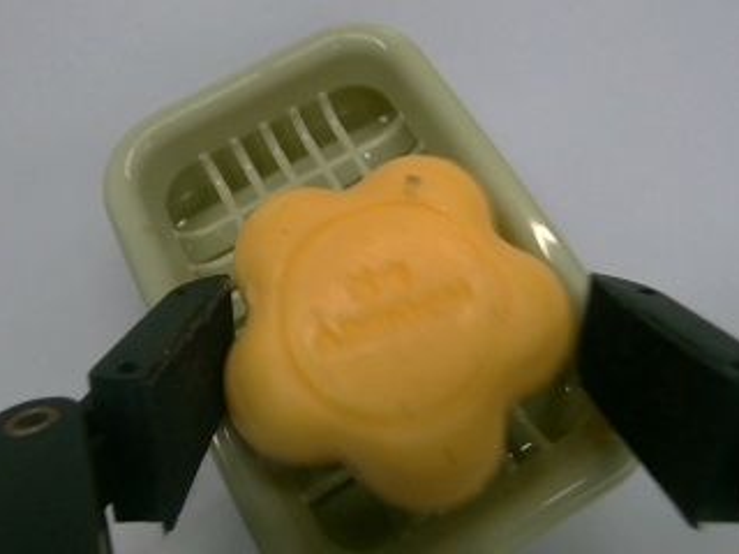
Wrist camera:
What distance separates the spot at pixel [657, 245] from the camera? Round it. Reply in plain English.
In this image, the depth of the spot at pixel [657, 245] is roughly 14 cm.
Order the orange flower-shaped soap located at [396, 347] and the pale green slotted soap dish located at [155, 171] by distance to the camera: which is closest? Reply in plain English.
Of the pale green slotted soap dish located at [155, 171] and the orange flower-shaped soap located at [396, 347], the one nearer the lens is the orange flower-shaped soap.
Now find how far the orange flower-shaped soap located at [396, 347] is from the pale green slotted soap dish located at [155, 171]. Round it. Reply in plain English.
The vector from the pale green slotted soap dish located at [155, 171] to the orange flower-shaped soap located at [396, 347] has a length of 8 cm.
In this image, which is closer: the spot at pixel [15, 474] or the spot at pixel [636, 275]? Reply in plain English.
Between the spot at pixel [636, 275] and the spot at pixel [15, 474], the nearer to the camera turns out to be the spot at pixel [15, 474].
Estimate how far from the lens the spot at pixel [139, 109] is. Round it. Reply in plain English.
The depth of the spot at pixel [139, 109] is 16 cm.
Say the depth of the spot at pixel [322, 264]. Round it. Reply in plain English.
The range from the camera to the spot at pixel [322, 264] is 8 cm.
